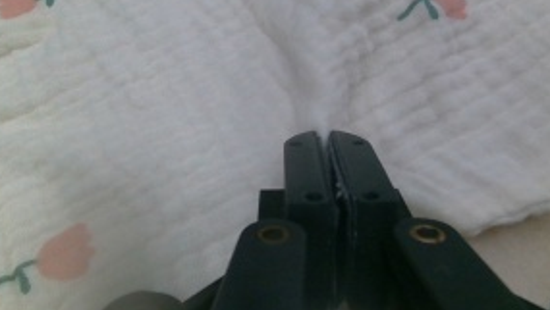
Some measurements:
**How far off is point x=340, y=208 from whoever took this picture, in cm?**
8 centimeters

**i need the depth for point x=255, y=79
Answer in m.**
0.12 meters

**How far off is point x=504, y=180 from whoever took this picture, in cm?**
9 centimeters

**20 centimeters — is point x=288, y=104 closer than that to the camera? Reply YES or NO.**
YES

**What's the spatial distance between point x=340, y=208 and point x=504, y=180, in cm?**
4 centimeters

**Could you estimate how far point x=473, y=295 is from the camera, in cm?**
6 centimeters

